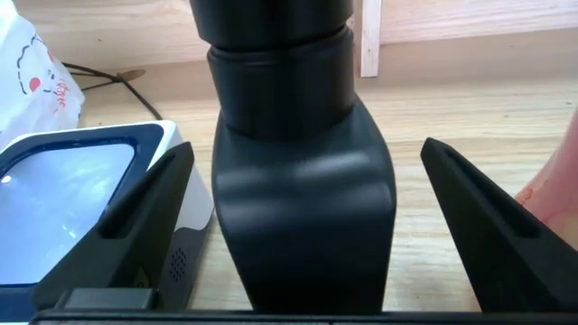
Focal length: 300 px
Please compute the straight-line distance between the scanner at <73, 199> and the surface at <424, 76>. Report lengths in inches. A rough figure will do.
They're about 12 inches apart.
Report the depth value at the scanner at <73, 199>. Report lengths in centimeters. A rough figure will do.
Its depth is about 12 centimeters.
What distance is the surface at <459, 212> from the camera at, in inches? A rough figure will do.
I'd say 4 inches.
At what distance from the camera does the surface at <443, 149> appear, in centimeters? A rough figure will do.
Roughly 11 centimeters from the viewpoint.
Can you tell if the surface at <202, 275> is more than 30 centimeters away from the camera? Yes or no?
no
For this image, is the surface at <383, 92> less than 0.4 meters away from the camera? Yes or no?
yes
